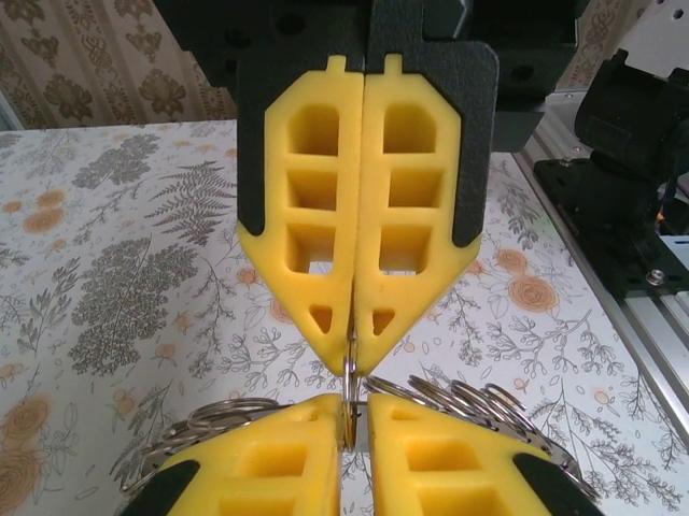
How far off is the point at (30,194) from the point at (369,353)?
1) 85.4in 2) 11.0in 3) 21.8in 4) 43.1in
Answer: 3) 21.8in
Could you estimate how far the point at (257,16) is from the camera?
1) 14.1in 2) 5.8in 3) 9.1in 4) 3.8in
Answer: 4) 3.8in
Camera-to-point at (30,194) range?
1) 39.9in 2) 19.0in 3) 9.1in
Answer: 2) 19.0in
